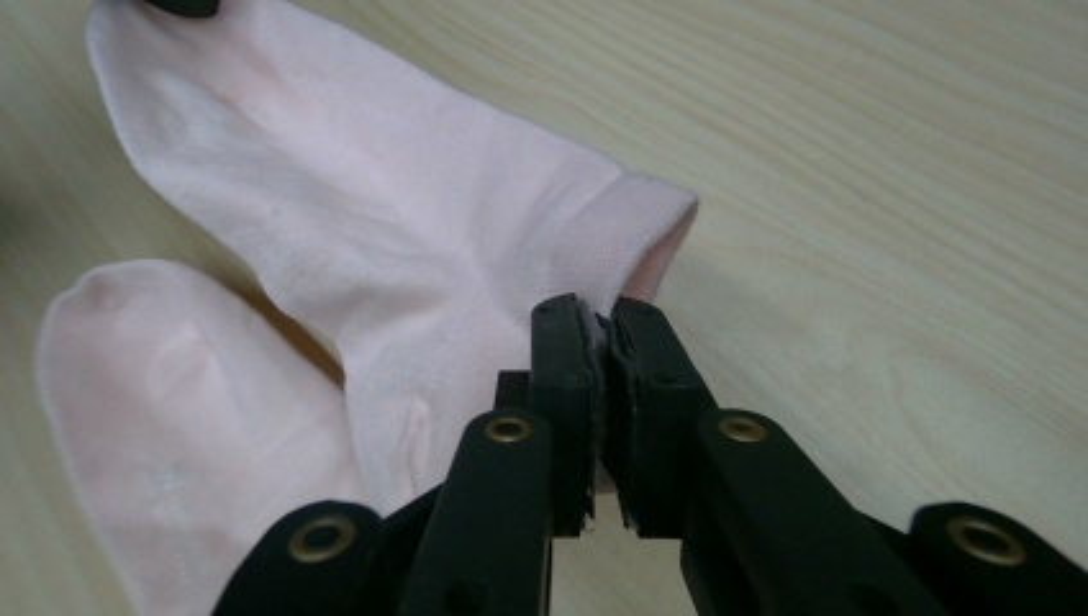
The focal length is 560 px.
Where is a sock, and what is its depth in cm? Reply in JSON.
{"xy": [198, 417], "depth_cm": 18.6}
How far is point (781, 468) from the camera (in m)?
0.063
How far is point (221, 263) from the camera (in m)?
0.209
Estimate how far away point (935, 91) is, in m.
0.196
